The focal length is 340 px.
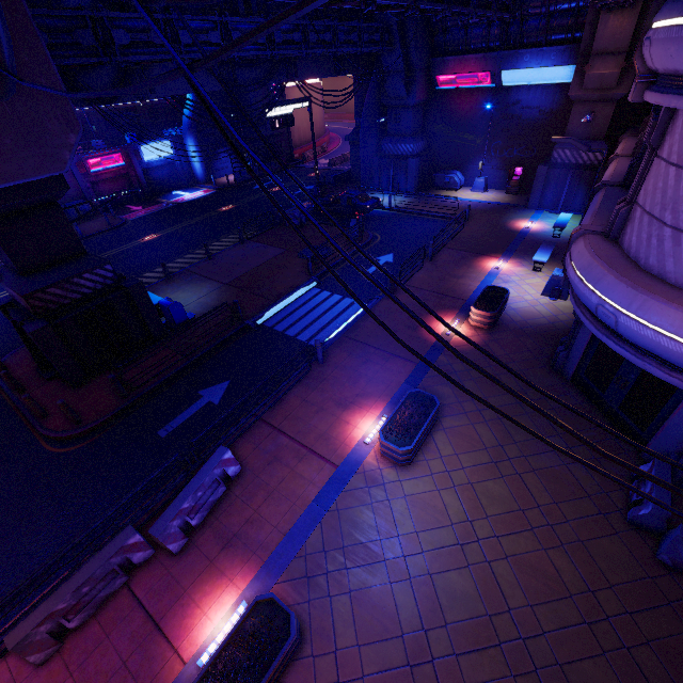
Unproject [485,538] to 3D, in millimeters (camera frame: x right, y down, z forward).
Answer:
(3325, 4561, 7910)

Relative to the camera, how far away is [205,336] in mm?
14484

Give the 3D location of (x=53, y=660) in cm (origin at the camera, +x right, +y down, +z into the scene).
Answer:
(-572, 634, 679)

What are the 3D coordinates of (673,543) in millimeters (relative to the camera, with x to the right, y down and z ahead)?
(6852, 4168, 7039)

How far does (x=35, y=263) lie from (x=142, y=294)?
3333mm

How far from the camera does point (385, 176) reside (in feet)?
96.0

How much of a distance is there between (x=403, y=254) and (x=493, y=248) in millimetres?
5097

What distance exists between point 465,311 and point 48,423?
16.4m

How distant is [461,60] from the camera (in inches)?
945

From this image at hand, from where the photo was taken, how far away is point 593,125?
2053cm

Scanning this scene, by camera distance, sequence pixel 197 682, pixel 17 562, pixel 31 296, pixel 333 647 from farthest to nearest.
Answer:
pixel 31 296 → pixel 17 562 → pixel 333 647 → pixel 197 682

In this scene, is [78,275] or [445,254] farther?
[445,254]

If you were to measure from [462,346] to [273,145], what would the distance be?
36578 mm

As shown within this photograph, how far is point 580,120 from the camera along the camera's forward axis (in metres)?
20.8

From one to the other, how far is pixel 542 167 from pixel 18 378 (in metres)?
30.4

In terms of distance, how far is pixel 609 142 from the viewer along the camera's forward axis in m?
21.4

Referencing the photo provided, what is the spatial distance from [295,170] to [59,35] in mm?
32316

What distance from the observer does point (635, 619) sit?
6.60 metres

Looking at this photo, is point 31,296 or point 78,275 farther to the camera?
point 78,275

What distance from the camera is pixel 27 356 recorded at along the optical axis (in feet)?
48.8

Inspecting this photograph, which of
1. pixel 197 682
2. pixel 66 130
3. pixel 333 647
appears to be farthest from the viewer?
pixel 66 130

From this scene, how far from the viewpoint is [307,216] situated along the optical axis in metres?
2.22

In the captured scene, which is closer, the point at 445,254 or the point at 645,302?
the point at 645,302
